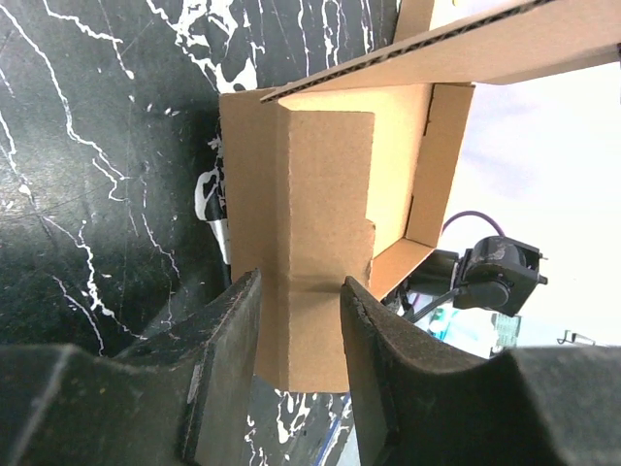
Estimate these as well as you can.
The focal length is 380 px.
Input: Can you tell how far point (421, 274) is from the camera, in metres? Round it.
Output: Approximately 0.48 m.
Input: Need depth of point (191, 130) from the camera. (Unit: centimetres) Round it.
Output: It's 15 cm away.
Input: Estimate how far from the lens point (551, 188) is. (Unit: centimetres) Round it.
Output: Estimated at 64 cm.
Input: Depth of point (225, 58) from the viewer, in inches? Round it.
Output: About 6 in.
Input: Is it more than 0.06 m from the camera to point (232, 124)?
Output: yep
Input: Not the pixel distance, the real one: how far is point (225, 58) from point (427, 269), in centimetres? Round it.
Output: ~39 cm
